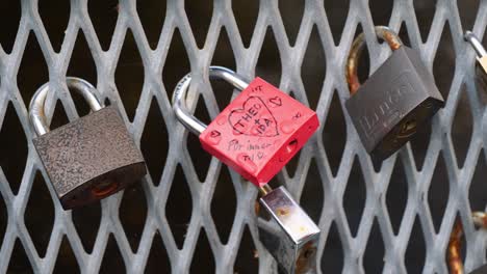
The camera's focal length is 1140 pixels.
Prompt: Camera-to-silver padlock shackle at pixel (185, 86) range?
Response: 535 millimetres

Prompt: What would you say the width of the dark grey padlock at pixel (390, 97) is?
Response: 43 millimetres

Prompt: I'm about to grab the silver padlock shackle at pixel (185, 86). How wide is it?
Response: 34 millimetres

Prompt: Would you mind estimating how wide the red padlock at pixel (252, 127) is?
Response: 42 millimetres

